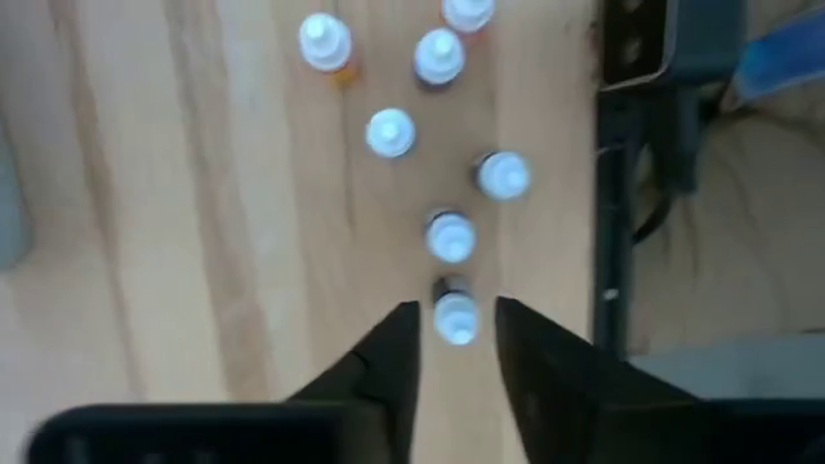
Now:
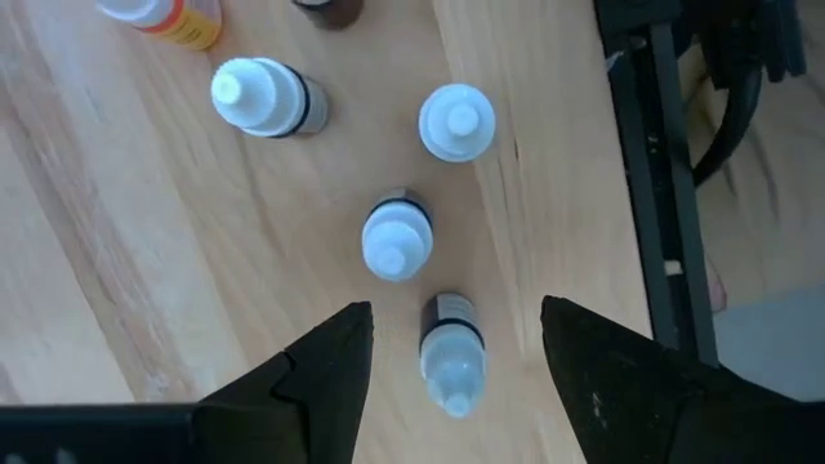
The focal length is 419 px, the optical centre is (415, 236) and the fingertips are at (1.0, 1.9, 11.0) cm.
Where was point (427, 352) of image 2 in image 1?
[442, 306]
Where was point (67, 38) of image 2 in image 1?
[246, 54]
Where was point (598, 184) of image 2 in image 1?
[574, 230]
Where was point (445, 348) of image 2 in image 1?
[457, 305]
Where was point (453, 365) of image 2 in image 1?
[460, 314]
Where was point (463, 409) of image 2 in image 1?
[464, 339]
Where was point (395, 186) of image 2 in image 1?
[443, 203]
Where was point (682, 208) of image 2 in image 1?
[624, 258]
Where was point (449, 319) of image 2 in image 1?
[457, 290]
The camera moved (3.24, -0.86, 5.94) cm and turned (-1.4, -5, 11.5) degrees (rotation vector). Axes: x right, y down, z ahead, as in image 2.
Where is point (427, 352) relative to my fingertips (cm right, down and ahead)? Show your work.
Same point in image 1: (442, 306)
Lens distortion: small
Without the rotation = (442, 306) rotated by (1.4, 5, -11.5) degrees = (491, 286)
Shift in y = 286 - 352 = -66 px
Pixels from centre = 286 - 236 = 50 px
Depth = (focal length * move down - pixels from centre * move ahead) / shift = (419 * (-0.86) - 50 * 5.94) / (-66) = (-360.34 - 297) / (-66) = -657.34 / (-66) = 10.0 cm
Right of the camera = (x - centre x) * depth / focal length = (427 - 415) * 10.0 / 419 = 0.3 cm
Down from the camera = (y - centre y) * depth / focal length = (352 - 236) * 10.0 / 419 = 2.8 cm
Offset = (right, down, depth) - fingertips = (0.3, 2.8, 10.0) - (1.0, 1.9, 11.0) = (-0.7, 0.9, -1.0) cm
Is that point where the fingertips would close? yes
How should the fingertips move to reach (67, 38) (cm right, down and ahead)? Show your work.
Same point in image 1: (246, 54)
Lens distortion: small
Without the rotation = (246, 54) rotated by (1.4, 5, -11.5) degrees = (253, 81)
Shift in x = 253 - 67 = 186 px
Pixels from centre = 253 - 415 = -162 px
Depth = (focal length * move right - pixels from centre * move ahead) / shift = (419 * 3.24 - (-162) * 5.94) / 186 = (1357.56 - (-962.28)) / 186 = 2319.84 / 186 = 12.5 cm
Right of the camera ≈ -10.5 cm
Down from the camera ≈ -6.0 cm
Offset = (right, down, depth) - fingertips = (-10.5, -6.0, 12.5) - (1.0, 1.9, 11.0) = (-11.5, -7.9, 1.5) cm
Is that point where the fingertips would close? no
